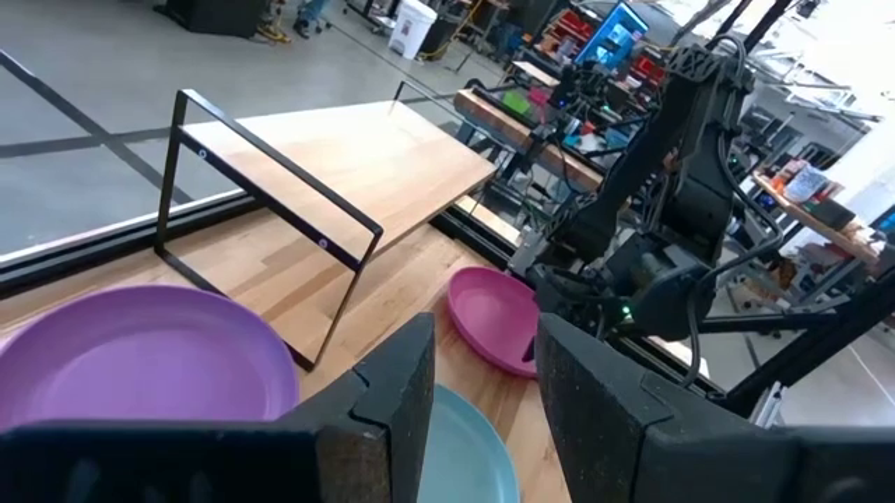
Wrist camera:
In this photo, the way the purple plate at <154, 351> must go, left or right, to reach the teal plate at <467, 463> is right.
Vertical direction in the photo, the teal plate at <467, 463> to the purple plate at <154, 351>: up.
